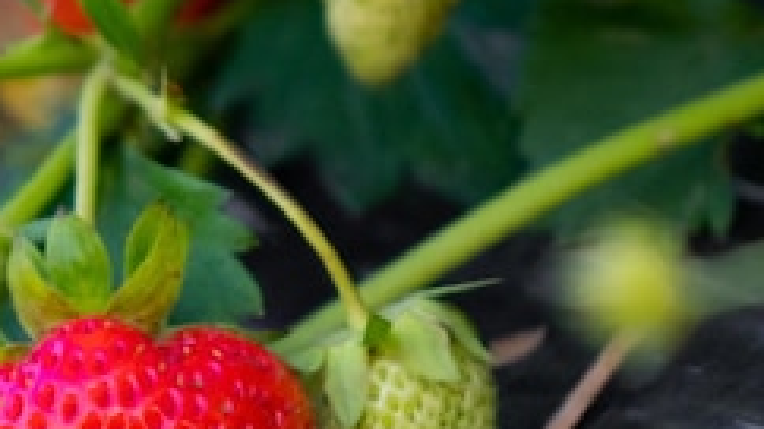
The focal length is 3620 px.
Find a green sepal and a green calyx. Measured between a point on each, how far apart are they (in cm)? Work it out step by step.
Green sepal: at (153, 269), depth: about 37.0 cm
Green calyx: at (402, 345), depth: about 37.0 cm
Difference in the image plane: about 2.7 cm
Depth difference = 37.0 - 37.0 = 0.0 cm
Straight-line distance = sqrt(difference in the image plane^2 + depth difference^2) = sqrt(2.7^2 + 0.0^2) = 2.7 cm
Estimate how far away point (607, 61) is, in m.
0.442
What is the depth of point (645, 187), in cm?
42.2
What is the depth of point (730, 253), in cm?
41.7
